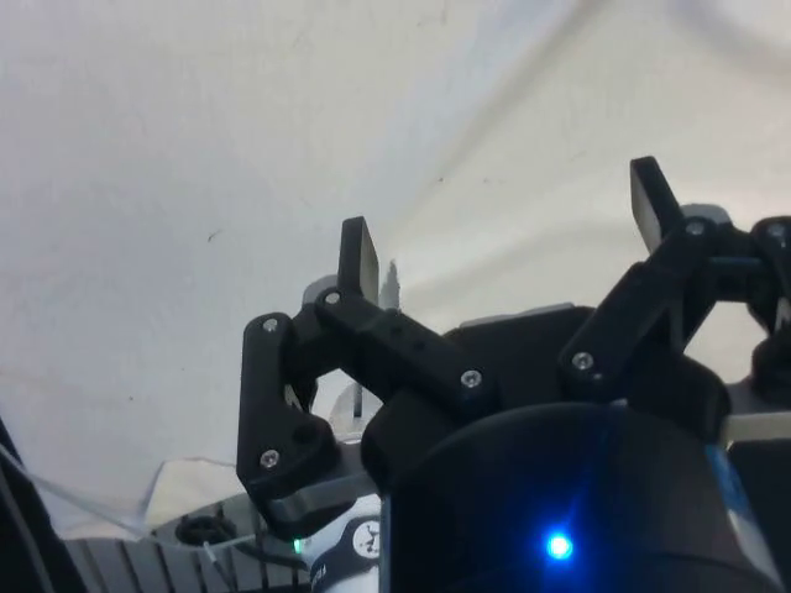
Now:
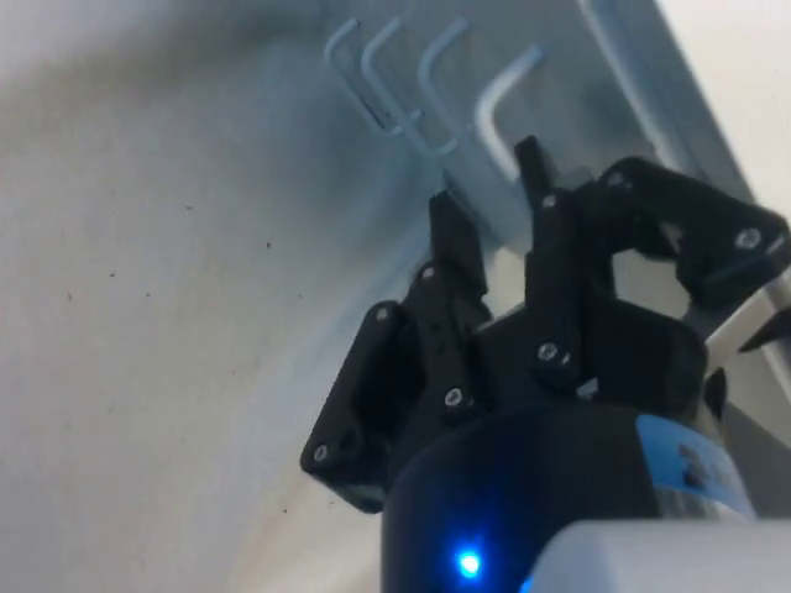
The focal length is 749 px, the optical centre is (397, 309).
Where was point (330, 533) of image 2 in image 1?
[479, 209]
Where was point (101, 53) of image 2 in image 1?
out of view
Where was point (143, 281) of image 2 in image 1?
out of view
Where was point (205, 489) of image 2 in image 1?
[372, 145]
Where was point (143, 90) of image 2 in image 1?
out of view
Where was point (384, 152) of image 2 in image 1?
out of view
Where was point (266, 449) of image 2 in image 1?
[435, 114]
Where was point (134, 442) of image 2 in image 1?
[312, 85]
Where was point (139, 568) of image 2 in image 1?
[303, 209]
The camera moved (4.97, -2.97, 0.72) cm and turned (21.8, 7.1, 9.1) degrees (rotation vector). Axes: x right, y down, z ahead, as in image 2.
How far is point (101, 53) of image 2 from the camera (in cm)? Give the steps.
In image 1: out of view, so can't triangulate
Estimated depth ≈ 44.2 cm
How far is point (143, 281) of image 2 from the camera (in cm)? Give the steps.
In image 1: out of view, so can't triangulate
Estimated depth ≈ 49.6 cm
